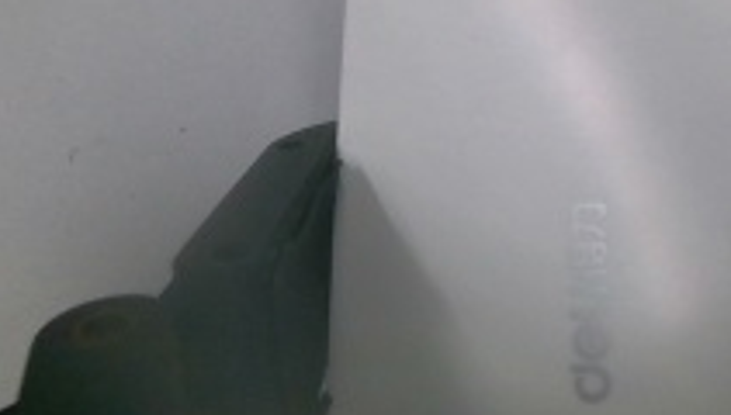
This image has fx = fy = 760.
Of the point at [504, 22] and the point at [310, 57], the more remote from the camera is the point at [310, 57].
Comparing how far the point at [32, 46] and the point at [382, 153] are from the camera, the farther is the point at [32, 46].
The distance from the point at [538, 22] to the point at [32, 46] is 4.2 inches.
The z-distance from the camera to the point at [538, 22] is 3.3 inches.
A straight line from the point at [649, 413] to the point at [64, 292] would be 4.0 inches long.
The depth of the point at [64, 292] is 5.4 inches.
